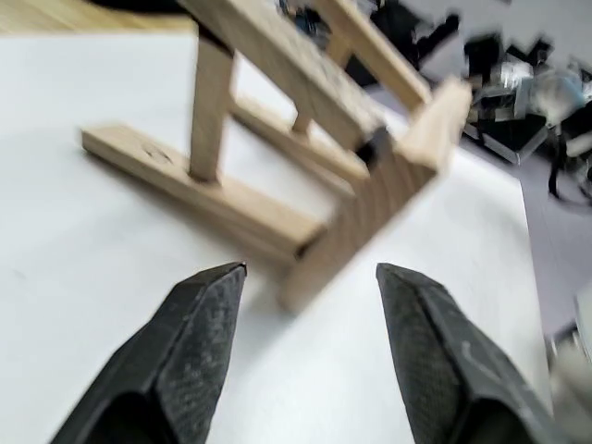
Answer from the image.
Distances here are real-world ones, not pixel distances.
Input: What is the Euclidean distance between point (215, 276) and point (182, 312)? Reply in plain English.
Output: Measured in 3D, the distance from point (215, 276) to point (182, 312) is 1.7 cm.
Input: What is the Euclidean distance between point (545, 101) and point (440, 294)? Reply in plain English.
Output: Measured in 3D, the distance from point (545, 101) to point (440, 294) is 43.6 cm.
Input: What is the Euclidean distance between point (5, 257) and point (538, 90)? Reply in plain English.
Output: Measured in 3D, the distance from point (5, 257) to point (538, 90) is 54.7 cm.
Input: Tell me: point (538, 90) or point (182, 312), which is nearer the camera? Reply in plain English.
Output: Between point (538, 90) and point (182, 312), the one closer to the camera is point (182, 312).
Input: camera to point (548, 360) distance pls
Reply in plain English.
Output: Point (548, 360) lies at roughly 27.5 cm from the camera.
